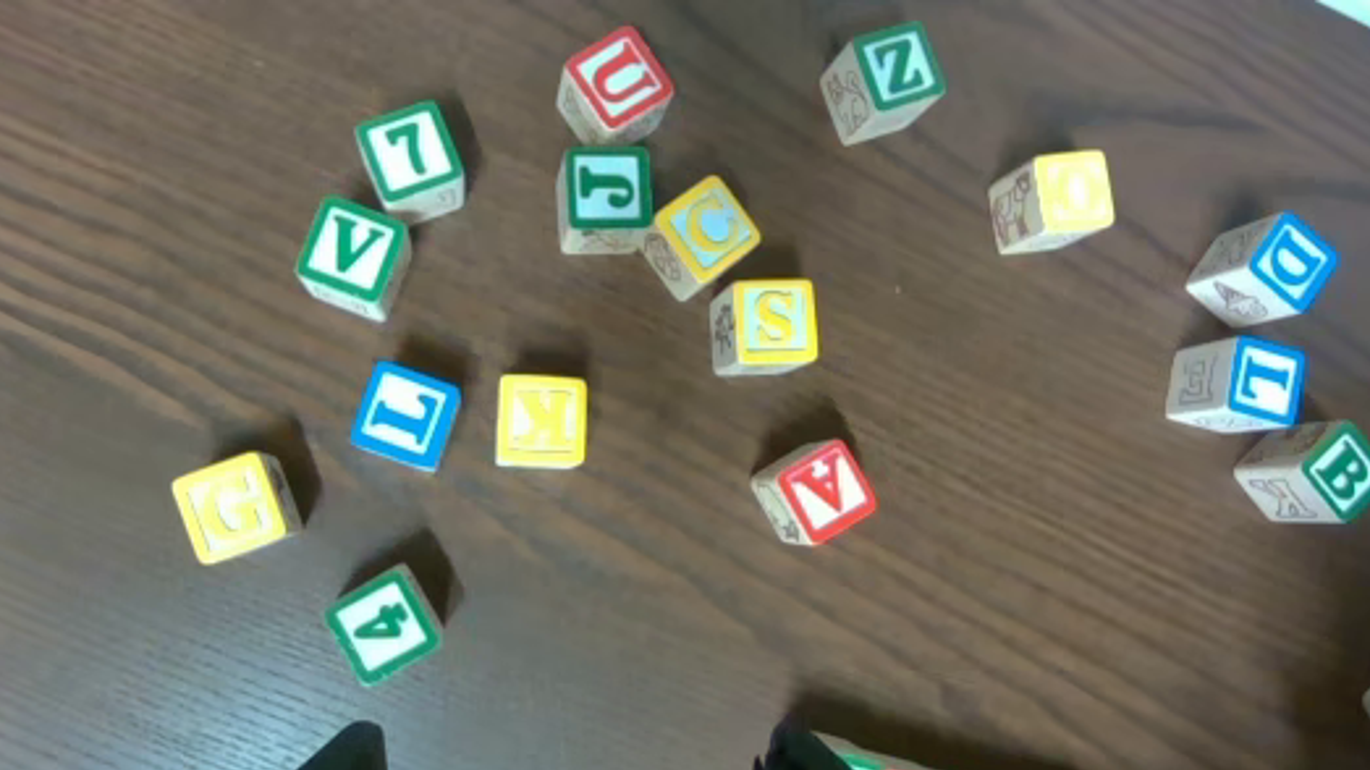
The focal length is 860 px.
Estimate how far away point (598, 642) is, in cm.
32.3
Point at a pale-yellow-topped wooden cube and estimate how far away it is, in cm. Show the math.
Location: (703, 237)
Opposite edges: (654, 270), (739, 204)
Apparent size = sqrt((739 - 654)^2 + (270 - 204)^2) = 108 px
Physical size ≈ 3.8 cm
Depth = focal length * physical size / apparent size = 860 * 3.8 / 108 = 30.3 cm
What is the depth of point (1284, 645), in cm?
35.5
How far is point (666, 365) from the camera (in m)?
0.331
